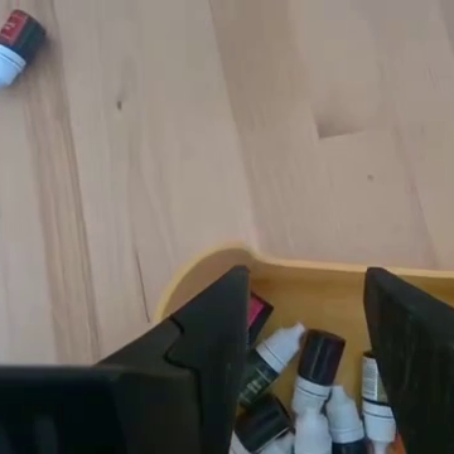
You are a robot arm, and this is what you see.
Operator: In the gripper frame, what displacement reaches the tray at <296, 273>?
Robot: 4 millimetres right; 30 millimetres down; 72 millimetres forward
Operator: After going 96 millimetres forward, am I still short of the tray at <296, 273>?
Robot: No
